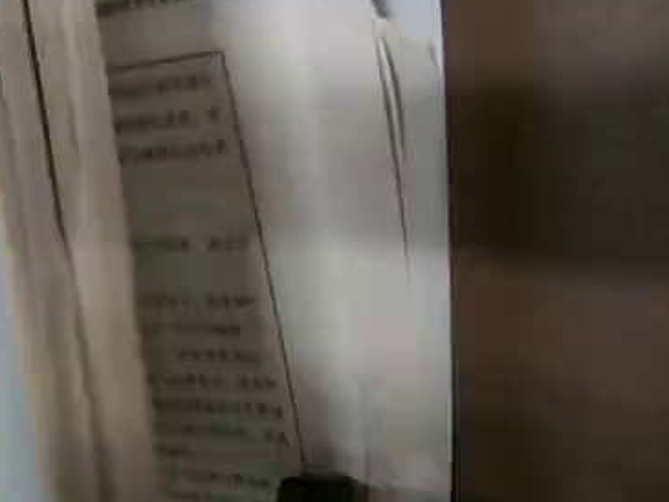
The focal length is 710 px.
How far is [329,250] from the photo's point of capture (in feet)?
0.446

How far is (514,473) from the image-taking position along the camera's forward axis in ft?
0.413

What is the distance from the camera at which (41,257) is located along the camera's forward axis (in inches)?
4.84

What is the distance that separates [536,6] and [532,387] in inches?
2.45

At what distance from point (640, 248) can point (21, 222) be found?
9.9 centimetres

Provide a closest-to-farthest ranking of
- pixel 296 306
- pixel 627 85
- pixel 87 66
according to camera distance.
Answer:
pixel 627 85 → pixel 87 66 → pixel 296 306

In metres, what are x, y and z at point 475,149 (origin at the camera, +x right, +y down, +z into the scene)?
(0.024, -0.018, 0.122)

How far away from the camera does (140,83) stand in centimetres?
14.3

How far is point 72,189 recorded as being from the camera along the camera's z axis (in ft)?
0.405

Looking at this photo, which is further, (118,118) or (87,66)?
(118,118)

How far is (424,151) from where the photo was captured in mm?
128

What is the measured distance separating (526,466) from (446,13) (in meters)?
0.080

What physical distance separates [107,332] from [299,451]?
0.049 m

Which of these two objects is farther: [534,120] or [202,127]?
[202,127]

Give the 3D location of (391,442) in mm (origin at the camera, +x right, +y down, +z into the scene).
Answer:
(11, 38, 141)

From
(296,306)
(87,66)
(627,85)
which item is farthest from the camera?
(296,306)

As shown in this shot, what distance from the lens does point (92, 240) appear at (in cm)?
12.6

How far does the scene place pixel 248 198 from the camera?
0.140 meters

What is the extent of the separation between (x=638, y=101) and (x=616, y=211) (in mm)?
16

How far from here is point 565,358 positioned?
4.48 inches

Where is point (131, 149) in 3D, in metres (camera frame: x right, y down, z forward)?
(-0.042, -0.021, 0.149)

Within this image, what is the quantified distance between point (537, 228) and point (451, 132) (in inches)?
0.95
